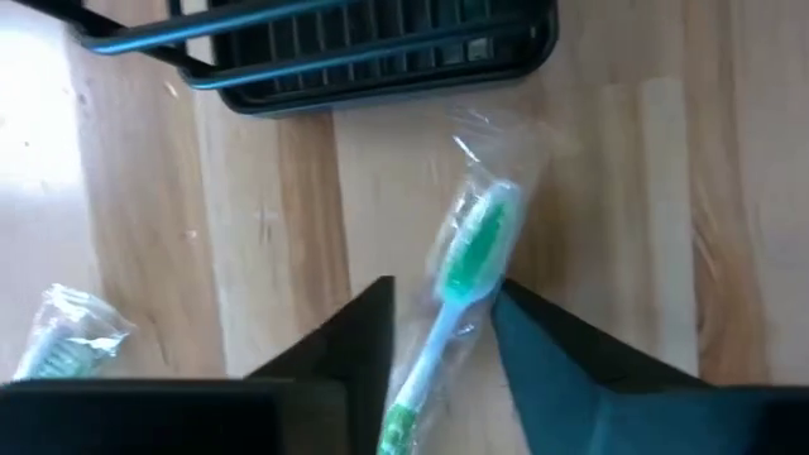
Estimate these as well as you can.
the toothbrush at pixel [478, 250] camera distance (cm): 9.9
lateral gap from the jaws to the toothbrush at pixel [478, 250] (cm; positive means right): 0.7
Wrist camera up/down from the gripper's centerline toward the toothbrush at pixel [478, 250]: up
